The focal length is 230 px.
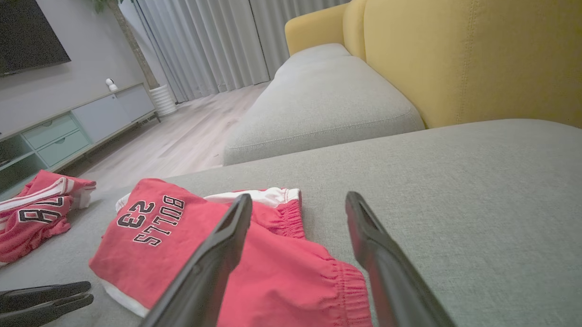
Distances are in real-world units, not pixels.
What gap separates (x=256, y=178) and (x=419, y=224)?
0.243 metres

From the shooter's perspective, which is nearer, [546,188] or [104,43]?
[546,188]

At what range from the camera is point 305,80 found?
1036mm

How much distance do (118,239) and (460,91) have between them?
632mm

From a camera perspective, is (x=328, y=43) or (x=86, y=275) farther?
(x=328, y=43)

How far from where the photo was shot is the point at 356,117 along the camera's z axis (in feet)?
1.992

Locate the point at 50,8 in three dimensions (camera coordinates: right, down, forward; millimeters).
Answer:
(-2366, -1530, 2272)

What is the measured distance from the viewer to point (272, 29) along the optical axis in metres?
3.477

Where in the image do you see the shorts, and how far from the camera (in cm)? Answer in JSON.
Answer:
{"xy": [134, 252], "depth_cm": 22.5}

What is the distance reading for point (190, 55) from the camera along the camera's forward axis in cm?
371.5

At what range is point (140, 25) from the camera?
3.449 m

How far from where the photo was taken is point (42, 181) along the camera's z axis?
0.438 metres

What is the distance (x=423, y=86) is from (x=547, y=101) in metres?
0.246

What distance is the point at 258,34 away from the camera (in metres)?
3.519

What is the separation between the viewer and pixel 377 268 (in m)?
0.071

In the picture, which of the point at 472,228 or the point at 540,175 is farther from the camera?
the point at 540,175

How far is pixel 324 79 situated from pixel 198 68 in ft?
11.318

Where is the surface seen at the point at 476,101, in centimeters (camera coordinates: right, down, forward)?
(38.2, -12.8, 47.3)
